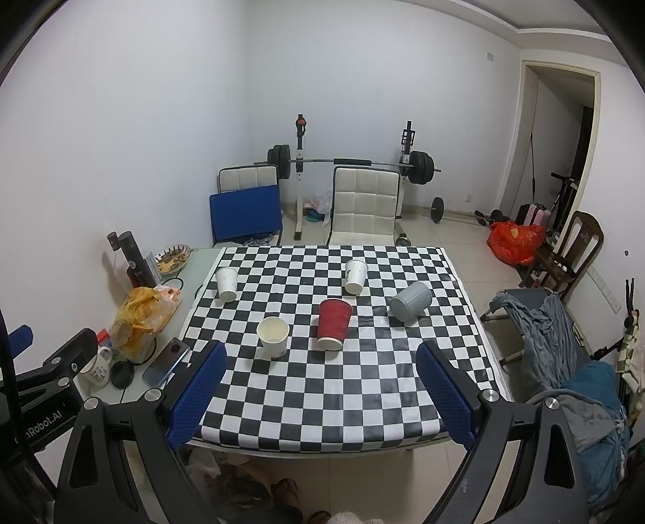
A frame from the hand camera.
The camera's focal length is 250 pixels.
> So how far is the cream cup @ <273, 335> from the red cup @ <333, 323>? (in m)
0.15 meters
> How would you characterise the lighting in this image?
Bright and fairly even indoor lighting.
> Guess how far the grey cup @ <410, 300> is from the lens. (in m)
0.66 meters
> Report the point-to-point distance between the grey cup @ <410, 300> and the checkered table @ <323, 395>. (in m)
0.34 meters
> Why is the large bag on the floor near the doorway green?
The bag is red, not green.
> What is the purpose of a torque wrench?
A torque wrench is used to tighten a fastener to a specified torque.
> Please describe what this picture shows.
The picture shows a white-walled room in which several cups stand on a black-and-white checkered table between two dark robotic grippers, with chairs and a barbell on a rack behind it.
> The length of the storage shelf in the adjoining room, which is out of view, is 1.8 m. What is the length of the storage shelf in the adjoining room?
The storage shelf is 1.8 m long.
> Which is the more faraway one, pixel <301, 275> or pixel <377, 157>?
pixel <377, 157>
